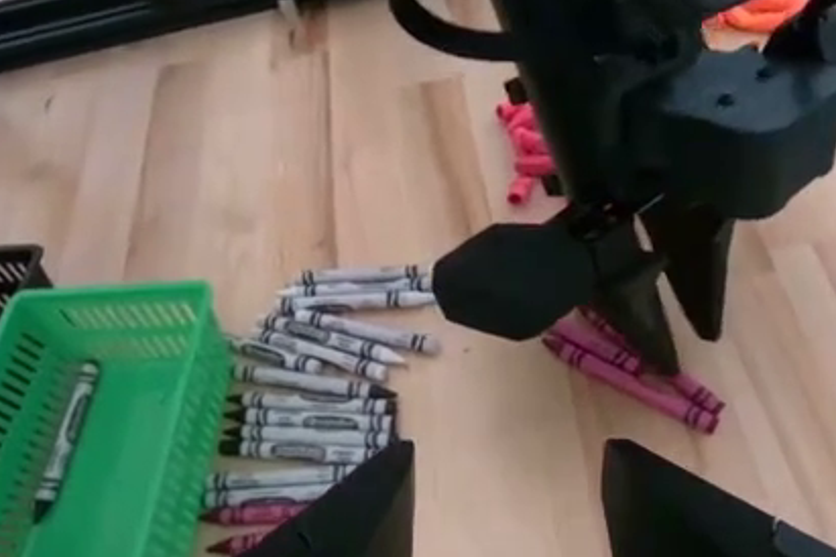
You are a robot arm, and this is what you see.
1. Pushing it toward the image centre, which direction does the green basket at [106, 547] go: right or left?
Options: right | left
right
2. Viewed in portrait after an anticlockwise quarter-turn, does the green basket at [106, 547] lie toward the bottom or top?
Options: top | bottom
bottom
